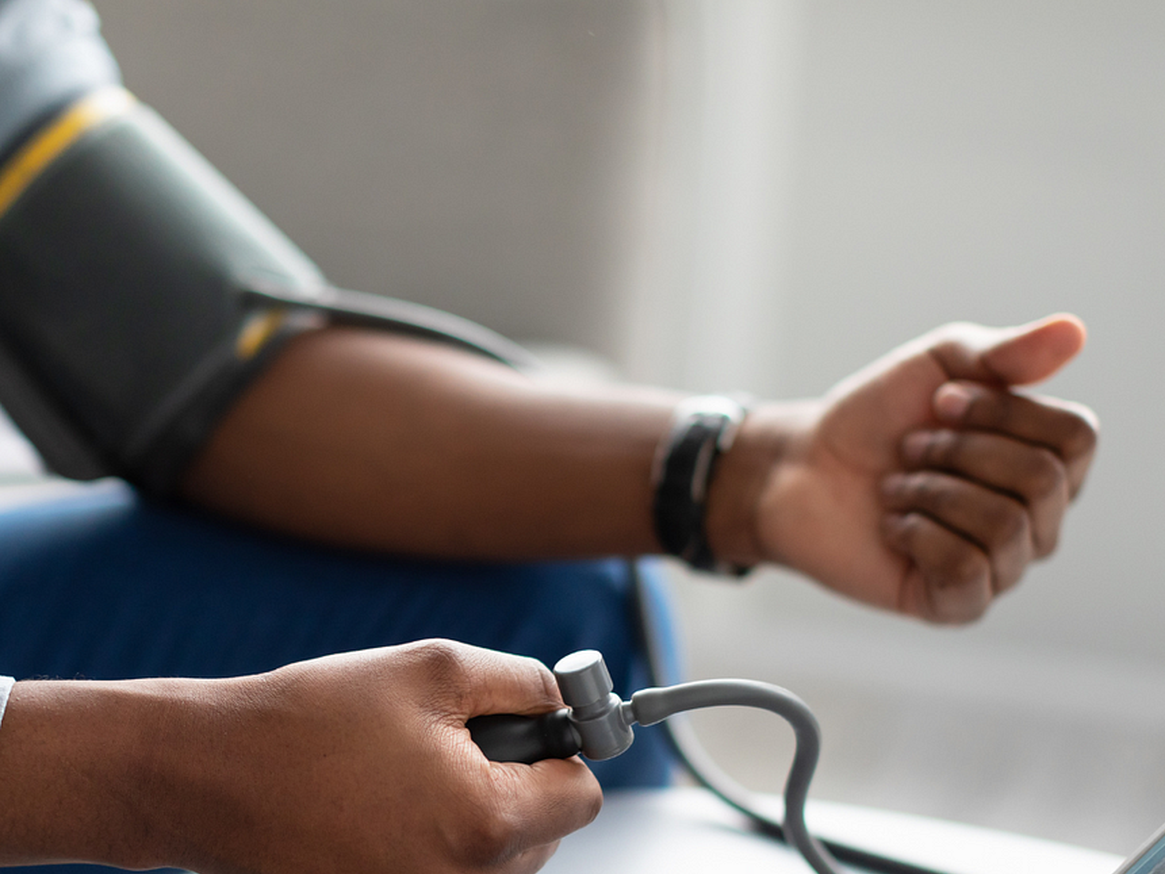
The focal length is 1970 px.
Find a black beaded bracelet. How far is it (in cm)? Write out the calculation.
Location: (693, 479)
Endpoints: (683, 560), (704, 395)
Apparent size = sqrt((704 - 683)**2 + (560 - 395)**2) = 166 px
Physical size ~ 6.1 cm
Depth = focal length * physical size / apparent size = 1970 * 6.1 / 166 = 72.4 cm
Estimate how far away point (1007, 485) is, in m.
0.665
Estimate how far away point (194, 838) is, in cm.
49.9
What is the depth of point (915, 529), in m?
0.684
